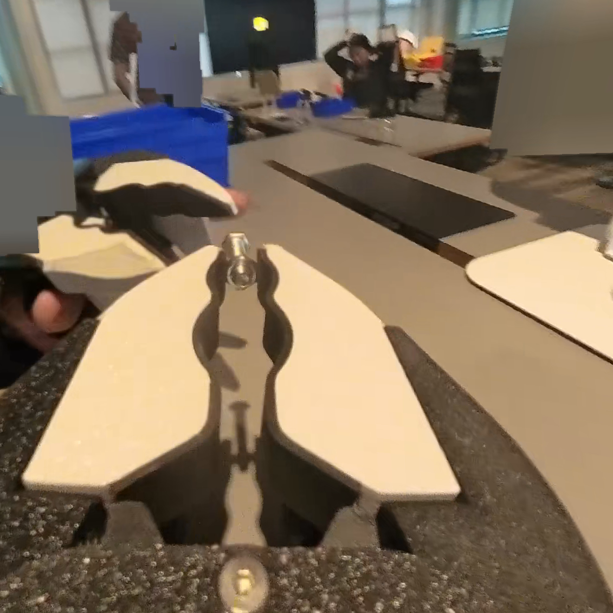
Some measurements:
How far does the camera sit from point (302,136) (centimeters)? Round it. 81 cm
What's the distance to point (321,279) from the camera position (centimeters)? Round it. 11 cm
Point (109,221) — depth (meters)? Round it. 0.21 m
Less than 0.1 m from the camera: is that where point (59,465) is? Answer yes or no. yes
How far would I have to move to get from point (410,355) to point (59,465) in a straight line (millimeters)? 65 mm
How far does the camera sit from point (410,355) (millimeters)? 91 mm
